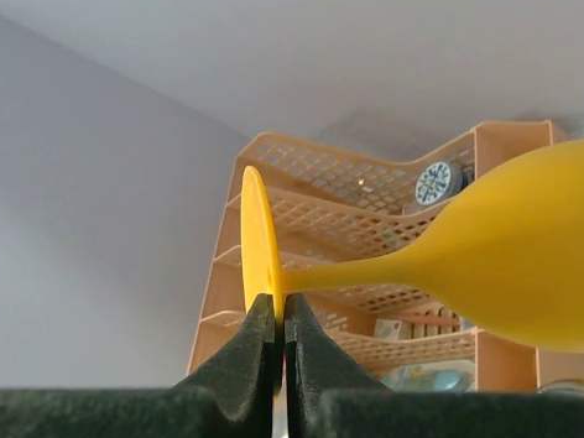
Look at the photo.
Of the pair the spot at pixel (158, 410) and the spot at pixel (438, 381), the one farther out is the spot at pixel (438, 381).
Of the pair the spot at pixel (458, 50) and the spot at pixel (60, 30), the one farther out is the spot at pixel (60, 30).
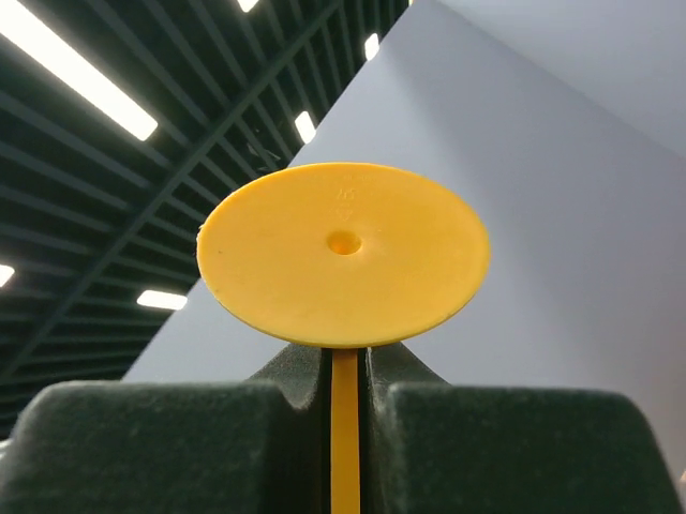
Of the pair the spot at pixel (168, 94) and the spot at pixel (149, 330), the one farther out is the spot at pixel (149, 330).
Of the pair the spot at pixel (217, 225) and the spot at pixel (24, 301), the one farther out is the spot at pixel (24, 301).
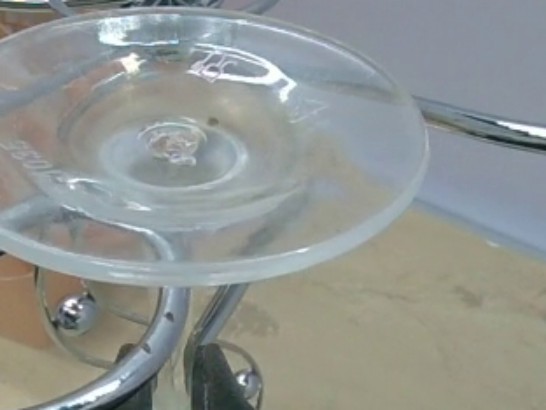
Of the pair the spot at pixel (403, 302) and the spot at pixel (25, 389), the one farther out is the spot at pixel (403, 302).
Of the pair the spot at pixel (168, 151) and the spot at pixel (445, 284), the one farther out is the spot at pixel (445, 284).
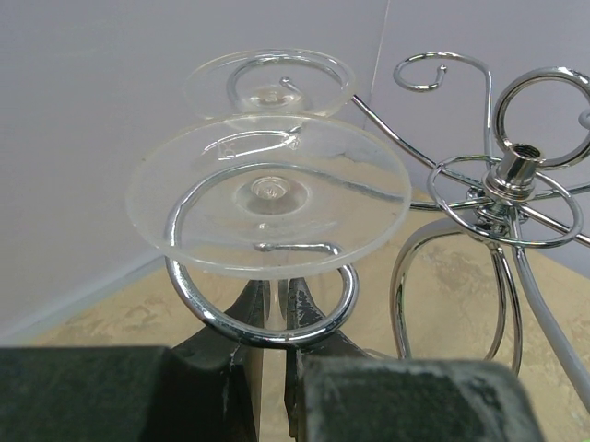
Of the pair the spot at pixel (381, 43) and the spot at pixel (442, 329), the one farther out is the spot at pixel (381, 43).
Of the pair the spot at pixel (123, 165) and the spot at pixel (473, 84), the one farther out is the spot at pixel (473, 84).
